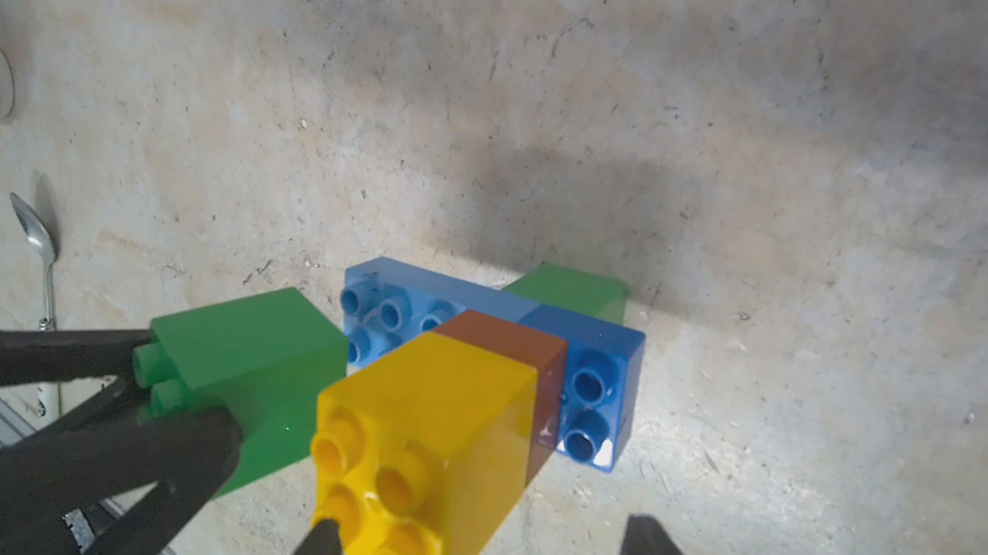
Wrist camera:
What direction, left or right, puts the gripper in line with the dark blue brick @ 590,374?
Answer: Right.
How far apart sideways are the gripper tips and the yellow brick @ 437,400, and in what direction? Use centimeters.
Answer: 1.2 cm to the left.
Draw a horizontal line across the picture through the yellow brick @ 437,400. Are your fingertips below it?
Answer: Yes.
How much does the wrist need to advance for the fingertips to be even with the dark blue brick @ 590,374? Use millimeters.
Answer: ~50 mm.
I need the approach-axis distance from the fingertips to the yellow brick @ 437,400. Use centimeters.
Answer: ~2.2 cm.
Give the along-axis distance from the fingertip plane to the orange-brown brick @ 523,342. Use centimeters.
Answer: ~4.7 cm.
